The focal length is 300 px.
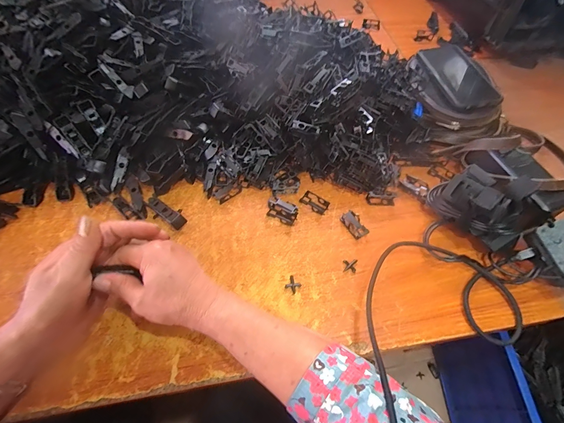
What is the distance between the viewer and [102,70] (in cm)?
43.7

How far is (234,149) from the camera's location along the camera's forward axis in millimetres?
460

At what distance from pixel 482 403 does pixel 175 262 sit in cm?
78.9

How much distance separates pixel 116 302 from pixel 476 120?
557 mm

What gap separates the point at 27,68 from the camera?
0.413m

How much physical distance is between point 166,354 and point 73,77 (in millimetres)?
394

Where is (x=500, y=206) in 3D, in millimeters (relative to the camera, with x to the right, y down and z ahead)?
(243, -6, 338)

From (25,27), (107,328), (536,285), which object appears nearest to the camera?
(107,328)

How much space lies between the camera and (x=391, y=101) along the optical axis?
46.6cm

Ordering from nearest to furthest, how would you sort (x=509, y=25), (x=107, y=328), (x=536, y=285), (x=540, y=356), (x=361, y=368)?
(x=361, y=368), (x=107, y=328), (x=536, y=285), (x=509, y=25), (x=540, y=356)

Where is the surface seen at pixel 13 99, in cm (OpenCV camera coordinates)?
(-35.7, -14.9, 40.4)

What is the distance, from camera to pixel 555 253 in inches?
13.35

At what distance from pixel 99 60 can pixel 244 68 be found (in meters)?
0.207

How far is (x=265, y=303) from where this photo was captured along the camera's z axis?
350 millimetres

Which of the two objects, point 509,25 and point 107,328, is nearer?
point 107,328

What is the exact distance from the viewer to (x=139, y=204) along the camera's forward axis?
40.4 cm

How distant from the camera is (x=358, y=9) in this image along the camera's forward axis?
734 mm

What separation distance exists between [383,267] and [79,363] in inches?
13.90

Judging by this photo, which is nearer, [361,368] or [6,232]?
[361,368]

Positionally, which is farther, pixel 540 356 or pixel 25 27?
pixel 540 356

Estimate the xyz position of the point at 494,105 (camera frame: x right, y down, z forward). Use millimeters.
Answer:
(324, -161, 463)

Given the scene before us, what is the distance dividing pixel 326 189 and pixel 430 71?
28.6 cm

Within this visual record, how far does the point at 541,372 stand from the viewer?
636 millimetres
